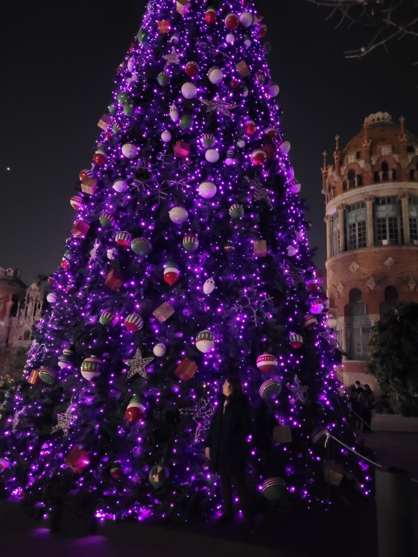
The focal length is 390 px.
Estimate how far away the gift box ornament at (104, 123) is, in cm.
571.9
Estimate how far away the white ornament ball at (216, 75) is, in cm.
494.5
